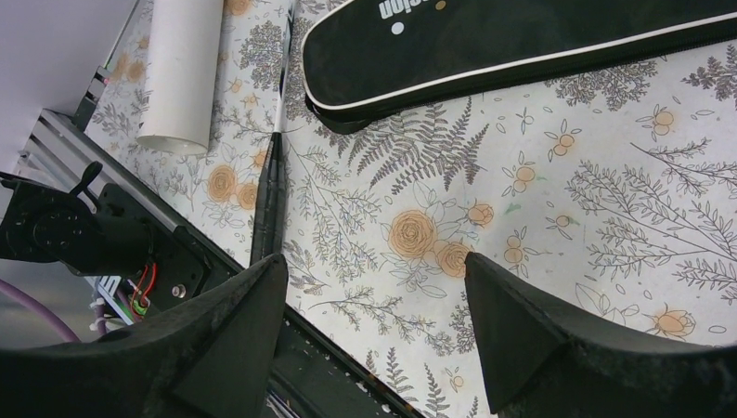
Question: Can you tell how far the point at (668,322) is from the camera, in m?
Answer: about 0.246 meters

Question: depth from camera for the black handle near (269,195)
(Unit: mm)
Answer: about 366 millimeters

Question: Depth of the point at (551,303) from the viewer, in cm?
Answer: about 9.4 centimeters

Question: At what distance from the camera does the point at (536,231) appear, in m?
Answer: about 0.286 meters

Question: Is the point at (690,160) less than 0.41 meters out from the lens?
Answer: yes

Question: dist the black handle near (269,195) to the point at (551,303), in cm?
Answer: about 30.5 centimeters

